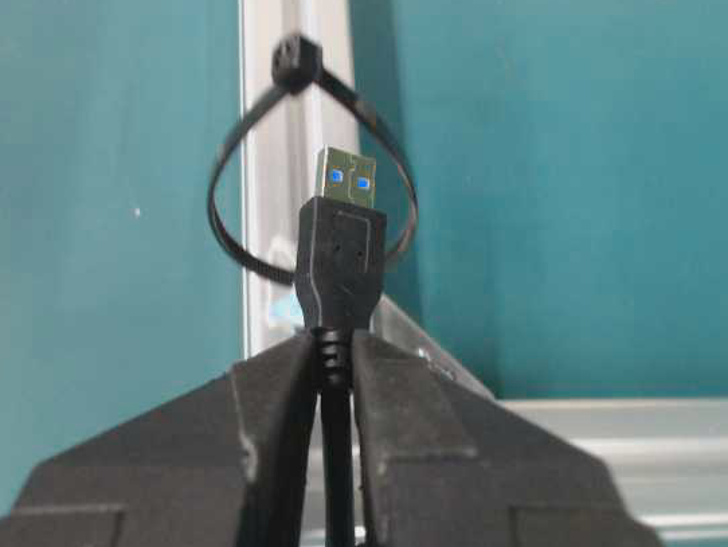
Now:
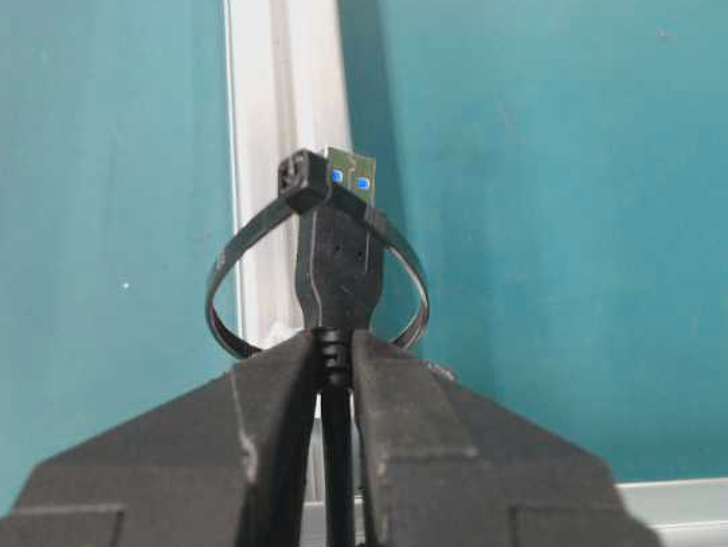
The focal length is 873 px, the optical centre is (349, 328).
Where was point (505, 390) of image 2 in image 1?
[499, 326]
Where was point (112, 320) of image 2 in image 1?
[116, 246]
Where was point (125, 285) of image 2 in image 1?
[136, 211]
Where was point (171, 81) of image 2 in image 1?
[179, 22]
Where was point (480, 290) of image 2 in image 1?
[477, 231]
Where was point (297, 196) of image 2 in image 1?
[289, 78]
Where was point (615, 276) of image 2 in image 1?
[611, 221]
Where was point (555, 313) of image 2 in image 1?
[550, 255]
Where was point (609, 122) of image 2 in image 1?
[609, 75]
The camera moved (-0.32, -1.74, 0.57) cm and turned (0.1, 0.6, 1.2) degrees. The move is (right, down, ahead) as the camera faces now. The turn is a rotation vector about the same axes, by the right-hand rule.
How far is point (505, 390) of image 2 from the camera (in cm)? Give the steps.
In image 1: (499, 326)
Lens distortion: small
Corrected for the turn = (499, 326) rotated by (-0.1, -0.6, -1.2) degrees = (490, 324)
Parallax in y = 324 - 390 = -66 px
Pixels from centre = 324 - 328 = -4 px
Depth = (focal length * move down - pixels from centre * move ahead) / parallax = (873 * (-1.74) - (-4) * 0.57) / (-66) = (-1519.02 - (-2.28)) / (-66) = -1516.74 / (-66) = 23.0 cm
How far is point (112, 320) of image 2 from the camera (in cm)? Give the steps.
In image 1: (116, 246)
Lens distortion: small
Corrected for the turn = (116, 246) rotated by (-0.1, -0.6, -1.2) degrees = (105, 252)
Parallax in y = 252 - 320 = -68 px
Pixels from centre = 252 - 328 = -76 px
Depth = (focal length * move down - pixels from centre * move ahead) / parallax = (873 * (-1.74) - (-76) * 0.57) / (-68) = (-1519.02 - (-43.32)) / (-68) = -1475.7 / (-68) = 21.7 cm
